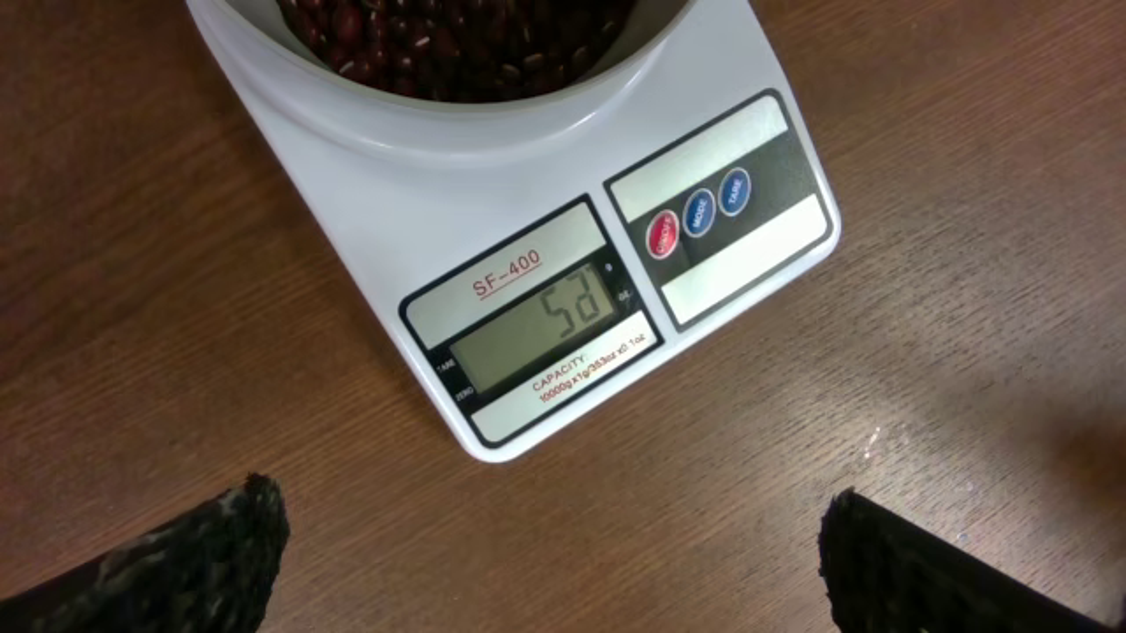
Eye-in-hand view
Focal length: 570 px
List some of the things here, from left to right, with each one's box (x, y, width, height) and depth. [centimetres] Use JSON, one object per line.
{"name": "white digital kitchen scale", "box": [188, 0, 653, 462], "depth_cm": 17.6}
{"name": "white bowl", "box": [188, 0, 509, 165], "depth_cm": 13.9}
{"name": "dark red bean", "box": [296, 12, 28, 39], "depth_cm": 17.6}
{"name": "dark red bean", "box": [322, 44, 28, 28], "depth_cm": 17.7}
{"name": "dark red bean", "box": [340, 55, 35, 28], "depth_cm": 17.8}
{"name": "dark red bean", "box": [364, 12, 25, 30], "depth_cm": 17.8}
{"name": "dark red bean", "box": [368, 40, 23, 30], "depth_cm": 17.8}
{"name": "dark red bean", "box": [408, 18, 25, 37], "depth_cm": 18.0}
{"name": "dark red bean", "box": [433, 28, 28, 32], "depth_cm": 18.2}

